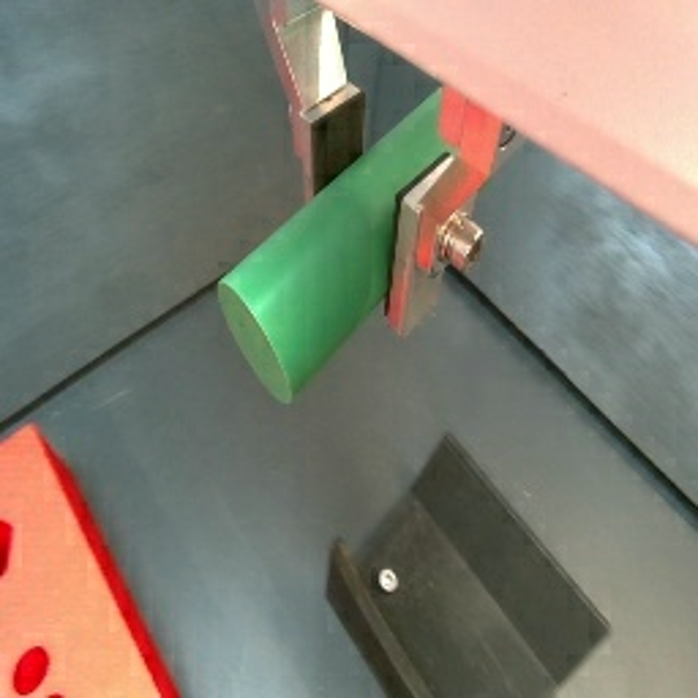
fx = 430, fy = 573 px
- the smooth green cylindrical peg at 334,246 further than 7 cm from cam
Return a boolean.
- true
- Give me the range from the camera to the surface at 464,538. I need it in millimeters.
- 272 mm
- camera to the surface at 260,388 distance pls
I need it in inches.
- 12.9 in
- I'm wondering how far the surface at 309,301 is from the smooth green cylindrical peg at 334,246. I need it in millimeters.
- 14 mm
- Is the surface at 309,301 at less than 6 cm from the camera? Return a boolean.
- false
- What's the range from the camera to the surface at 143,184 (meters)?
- 0.326 m
